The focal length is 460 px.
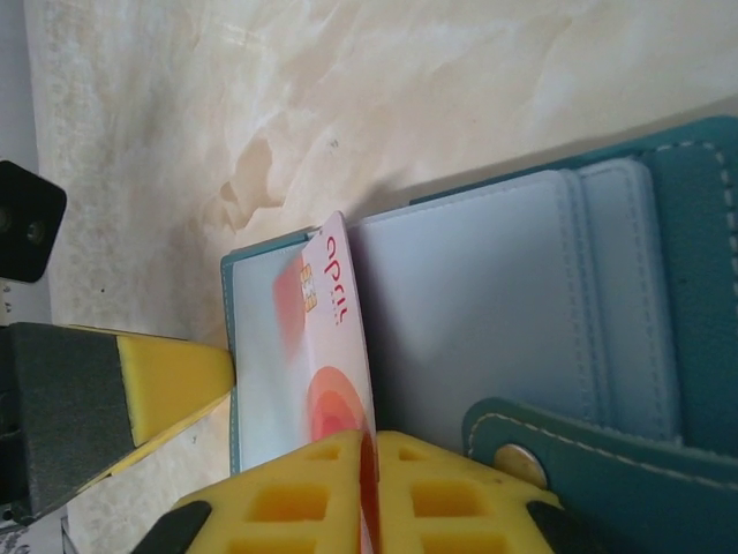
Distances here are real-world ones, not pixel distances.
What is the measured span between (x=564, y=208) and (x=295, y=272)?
0.08 metres

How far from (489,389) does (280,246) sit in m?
0.08

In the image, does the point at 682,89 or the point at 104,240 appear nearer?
the point at 682,89

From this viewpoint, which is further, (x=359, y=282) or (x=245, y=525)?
(x=359, y=282)

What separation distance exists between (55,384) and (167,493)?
141mm

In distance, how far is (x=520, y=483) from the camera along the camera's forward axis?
69 millimetres

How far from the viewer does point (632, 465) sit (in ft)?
0.19

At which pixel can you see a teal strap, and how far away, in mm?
(600,462), 61 mm

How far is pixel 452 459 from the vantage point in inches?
3.00

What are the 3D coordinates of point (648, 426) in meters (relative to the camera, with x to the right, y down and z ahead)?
(0.040, 0.020, 0.064)

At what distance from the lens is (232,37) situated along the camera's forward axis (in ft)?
0.54

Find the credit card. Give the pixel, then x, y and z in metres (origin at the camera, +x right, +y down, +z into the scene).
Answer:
[334, 335], at (-0.008, 0.013, 0.107)

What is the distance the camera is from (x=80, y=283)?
0.41m

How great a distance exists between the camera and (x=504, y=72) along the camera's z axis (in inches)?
3.36

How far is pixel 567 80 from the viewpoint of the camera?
7.7 cm

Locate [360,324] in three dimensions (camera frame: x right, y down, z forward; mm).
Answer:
(-2, 9, 97)

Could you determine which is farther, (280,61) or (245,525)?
(280,61)

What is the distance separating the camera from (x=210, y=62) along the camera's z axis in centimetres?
17.9

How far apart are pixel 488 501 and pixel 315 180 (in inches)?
3.78

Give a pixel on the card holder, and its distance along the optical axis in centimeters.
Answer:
(484, 300), 8.1 centimeters
